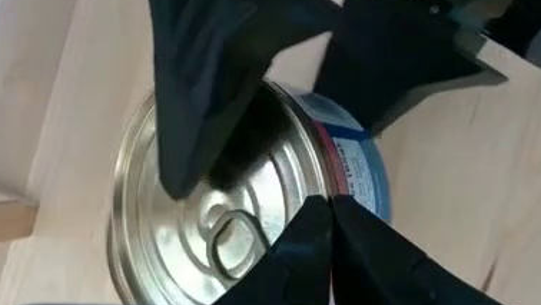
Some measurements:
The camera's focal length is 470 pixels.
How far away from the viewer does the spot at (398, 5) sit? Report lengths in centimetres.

15.1 centimetres

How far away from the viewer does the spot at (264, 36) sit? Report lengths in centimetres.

9.9 centimetres

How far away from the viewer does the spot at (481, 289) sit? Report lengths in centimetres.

20.7 centimetres

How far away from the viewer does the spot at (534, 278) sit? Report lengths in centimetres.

20.3 centimetres

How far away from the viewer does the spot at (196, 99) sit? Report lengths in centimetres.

11.0 centimetres

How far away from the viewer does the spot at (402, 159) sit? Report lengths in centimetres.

21.5 centimetres

